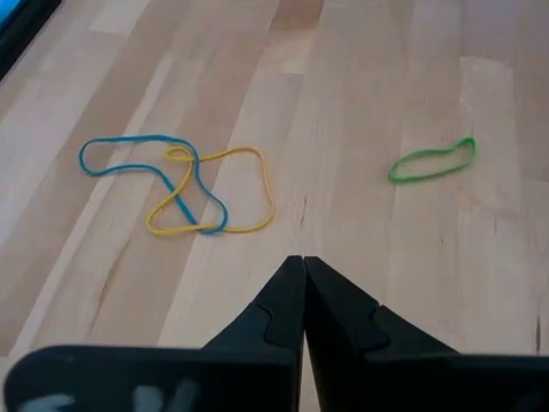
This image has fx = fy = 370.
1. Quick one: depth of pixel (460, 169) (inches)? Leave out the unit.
12
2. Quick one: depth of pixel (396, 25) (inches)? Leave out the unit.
15
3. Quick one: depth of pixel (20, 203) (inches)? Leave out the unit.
11
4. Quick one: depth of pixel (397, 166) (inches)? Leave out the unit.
12
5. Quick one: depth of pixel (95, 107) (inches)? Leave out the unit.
13
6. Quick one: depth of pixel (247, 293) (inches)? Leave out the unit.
10
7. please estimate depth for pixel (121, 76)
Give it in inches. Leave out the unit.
14
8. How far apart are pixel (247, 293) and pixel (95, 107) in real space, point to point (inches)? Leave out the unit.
9
